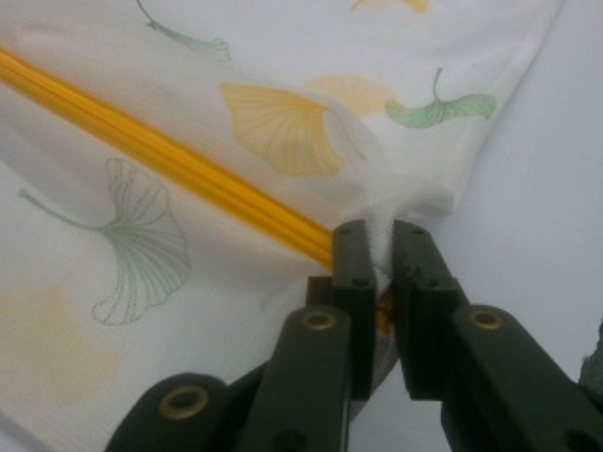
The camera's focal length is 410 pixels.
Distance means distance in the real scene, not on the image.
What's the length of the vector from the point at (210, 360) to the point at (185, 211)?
The straight-line distance between the point at (210, 360) and the point at (185, 211) is 4.9 cm.

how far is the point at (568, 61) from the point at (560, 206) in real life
Going straight from the point at (560, 206) to the point at (568, 61) covers 12.2 cm.

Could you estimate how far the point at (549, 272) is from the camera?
From where the picture was taken, the point at (549, 272) is about 16.9 cm away.

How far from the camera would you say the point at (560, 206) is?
The picture puts the point at (560, 206) at a depth of 18.7 cm.

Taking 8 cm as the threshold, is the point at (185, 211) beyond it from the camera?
Yes

